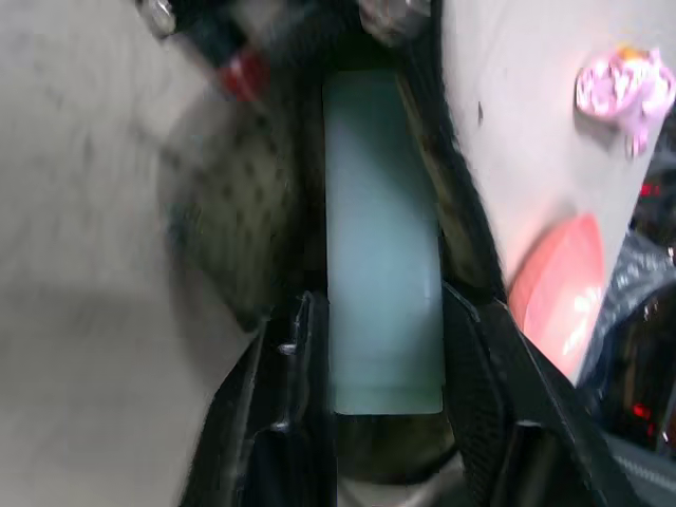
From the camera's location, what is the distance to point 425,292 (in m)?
0.083

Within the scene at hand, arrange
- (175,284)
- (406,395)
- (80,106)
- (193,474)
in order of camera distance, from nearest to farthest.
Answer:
1. (193,474)
2. (406,395)
3. (80,106)
4. (175,284)

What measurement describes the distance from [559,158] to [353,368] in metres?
0.357

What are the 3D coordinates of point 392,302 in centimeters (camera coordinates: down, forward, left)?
(1.0, 8.3, -1.2)

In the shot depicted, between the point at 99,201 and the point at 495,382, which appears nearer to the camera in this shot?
the point at 495,382

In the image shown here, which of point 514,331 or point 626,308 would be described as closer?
point 514,331

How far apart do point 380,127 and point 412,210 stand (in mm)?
19

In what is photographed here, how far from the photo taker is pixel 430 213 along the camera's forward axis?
85 millimetres

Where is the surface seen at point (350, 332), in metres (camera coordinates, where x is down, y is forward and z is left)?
(0.016, 0.083, -0.003)

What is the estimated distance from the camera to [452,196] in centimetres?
8.2

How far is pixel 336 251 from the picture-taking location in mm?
86

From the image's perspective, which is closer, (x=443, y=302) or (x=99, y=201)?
(x=443, y=302)

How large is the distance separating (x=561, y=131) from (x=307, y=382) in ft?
1.234

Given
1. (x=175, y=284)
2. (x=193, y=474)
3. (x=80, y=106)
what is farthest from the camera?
(x=175, y=284)

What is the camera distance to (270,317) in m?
0.077

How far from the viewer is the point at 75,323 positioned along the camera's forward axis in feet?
0.442

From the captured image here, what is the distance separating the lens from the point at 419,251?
3.31 inches

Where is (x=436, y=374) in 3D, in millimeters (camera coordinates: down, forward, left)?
(23, 81, -20)

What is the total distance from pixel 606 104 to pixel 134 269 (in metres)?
0.368

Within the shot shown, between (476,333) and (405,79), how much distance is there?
0.150ft

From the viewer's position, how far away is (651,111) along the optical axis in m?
0.355

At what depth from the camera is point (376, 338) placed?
0.082m
